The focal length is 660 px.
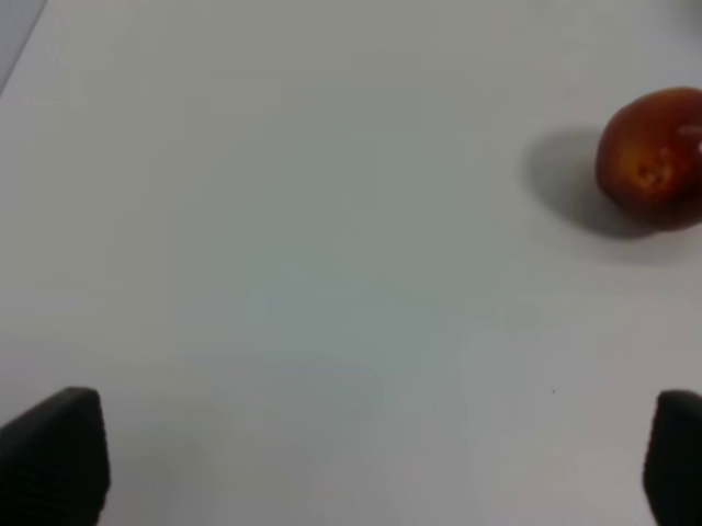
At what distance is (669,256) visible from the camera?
1.277 feet

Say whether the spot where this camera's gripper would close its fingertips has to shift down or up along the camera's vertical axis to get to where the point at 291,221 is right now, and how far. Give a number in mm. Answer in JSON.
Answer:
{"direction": "up", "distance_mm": 57}

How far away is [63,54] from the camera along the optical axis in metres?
0.464

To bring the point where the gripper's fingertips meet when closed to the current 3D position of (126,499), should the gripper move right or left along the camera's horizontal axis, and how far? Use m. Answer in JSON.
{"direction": "left", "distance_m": 0.111}

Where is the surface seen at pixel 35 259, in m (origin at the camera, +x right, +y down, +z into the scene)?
(-0.182, -0.005, 0.380)

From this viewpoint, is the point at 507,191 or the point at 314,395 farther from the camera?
the point at 507,191

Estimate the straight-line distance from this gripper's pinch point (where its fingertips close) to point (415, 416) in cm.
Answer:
22.0

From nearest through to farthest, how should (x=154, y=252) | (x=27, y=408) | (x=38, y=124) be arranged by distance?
(x=27, y=408)
(x=154, y=252)
(x=38, y=124)

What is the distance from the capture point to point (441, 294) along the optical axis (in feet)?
1.225

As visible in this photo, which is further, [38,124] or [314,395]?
[38,124]

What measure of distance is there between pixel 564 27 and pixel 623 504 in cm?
33.2

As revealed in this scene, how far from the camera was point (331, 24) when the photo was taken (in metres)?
0.484

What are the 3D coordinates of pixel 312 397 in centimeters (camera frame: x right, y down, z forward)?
(-2.3, 6.7, 34.1)

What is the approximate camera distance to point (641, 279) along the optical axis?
38.1cm

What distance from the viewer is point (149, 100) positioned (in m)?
0.444

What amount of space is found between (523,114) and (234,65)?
20.0 cm

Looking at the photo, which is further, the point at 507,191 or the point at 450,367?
the point at 507,191

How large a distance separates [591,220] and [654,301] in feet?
0.197

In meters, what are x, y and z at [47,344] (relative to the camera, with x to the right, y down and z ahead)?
(-0.163, 0.041, 0.353)

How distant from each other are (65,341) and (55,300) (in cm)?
2.6

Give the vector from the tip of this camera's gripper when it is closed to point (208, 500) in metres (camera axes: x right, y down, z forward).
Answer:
(-0.073, 0.079, 0.191)

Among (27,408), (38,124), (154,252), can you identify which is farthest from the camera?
(38,124)

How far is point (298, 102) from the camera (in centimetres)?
44.5

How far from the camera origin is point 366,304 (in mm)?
369

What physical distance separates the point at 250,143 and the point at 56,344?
16.7 cm

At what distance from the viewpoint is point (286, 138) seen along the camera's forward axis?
429 millimetres

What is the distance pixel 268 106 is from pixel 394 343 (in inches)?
7.38
